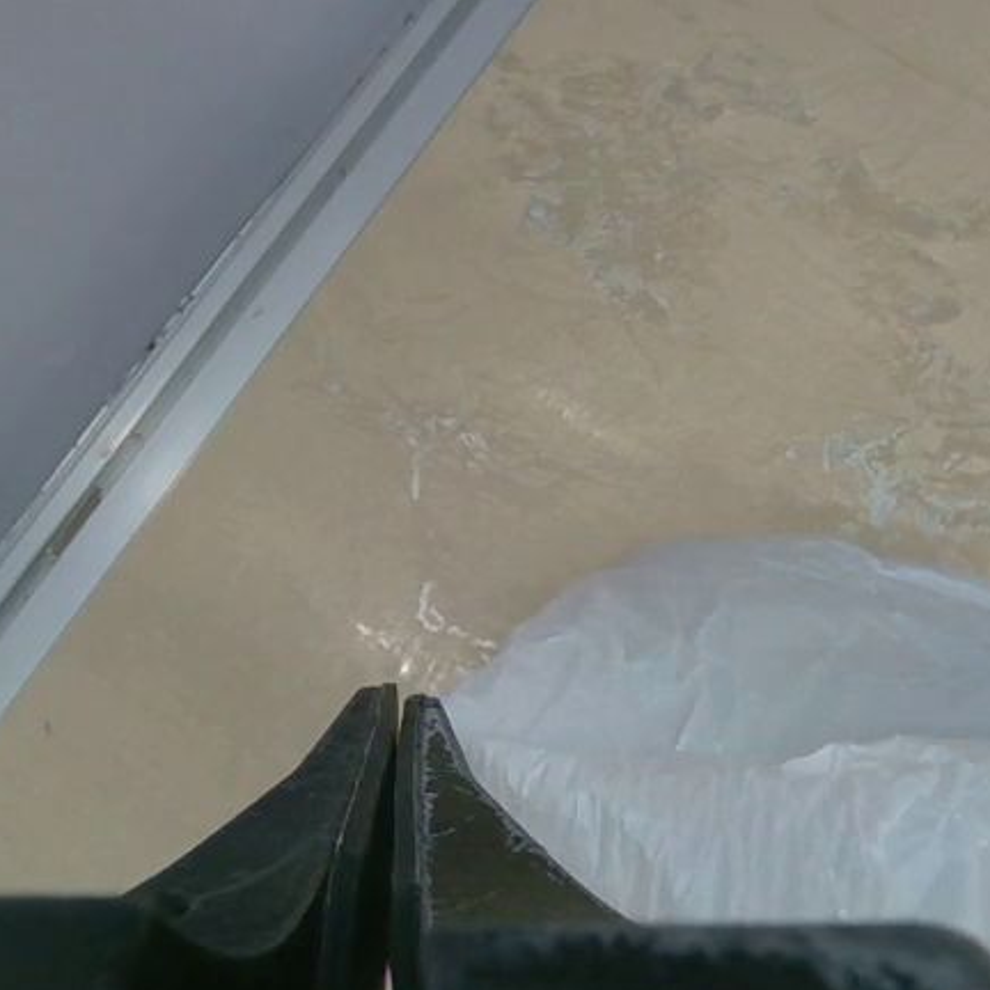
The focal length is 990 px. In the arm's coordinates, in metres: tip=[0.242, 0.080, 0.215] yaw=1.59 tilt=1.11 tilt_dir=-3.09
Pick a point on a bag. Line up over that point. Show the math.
Bag: pixel (791, 732)
Where the gripper would land: (468, 773)
Offset right in the picture ≈ 0.097 m
Offset up in the picture ≈ 0.008 m
Picture right, in the arm's axes = (cos(yaw), sin(yaw)) = (cos(1.59), sin(1.59)) = (-0.019, 1.000)
Picture up, in the arm's axes = (-sin(yaw), cos(yaw)) = (-1.000, -0.019)
Move = offset right · picture right + offset up · picture up = 0.097 · (-0.019, 1.000) + 0.008 · (-1.000, -0.019) = (-0.010, 0.097) m
Target = tip + move = (0.242, 0.080) + (-0.010, 0.097) = (0.232, 0.177) m
Length of the move = √((-0.010)² + 0.097²) = 0.098 m
Lined up before moving (within 0.02 m)? 0.098 ≥ 0.02, so no
